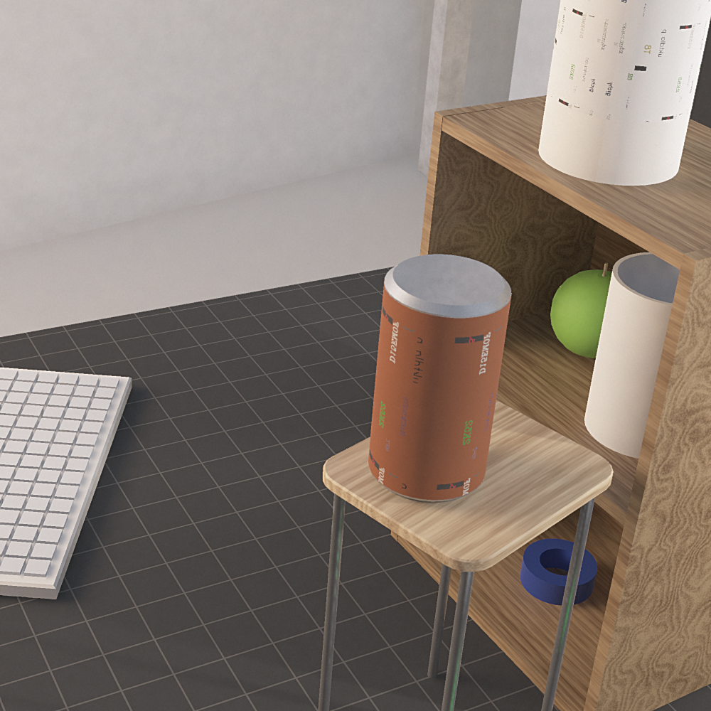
### Estimate, in the real 3D scene, the distance from the can at pixel <437, 376> to the surface at <40, 323>. (Unit: inches) No need to be exact. Don't use digits.
One hundred six inches

### Ranking the surface at <40, 323> and the surface at <481, 498> by distance from the camera, which comes out farther?
The surface at <40, 323>

### Check: the surface at <637, 510> nearer than 50 inches to camera? Write 1 for yes and 0 for no.
1

### Which is closer: the can at pixel <437, 376>, the surface at <33, 452>?
The can at pixel <437, 376>

### what is distance between the surface at <434, 658> and the surface at <405, 396>
(Unit: inches) No need to be exact. Don't use digits.
Twelve inches

### How far does the camera sit from the surface at <434, 658>? (Unit: inches) No need to be exact. Don't use digits.
Thirty-five inches

### How far away from the viewer does the surface at <35, 552> sit? (Unit: inches) No need to be exact. Don't use digits.
Thirty-eight inches

### Depth of the surface at <405, 396> from the viewer? (Unit: inches) No need to be exact. Don't use digits.
Twenty-six inches

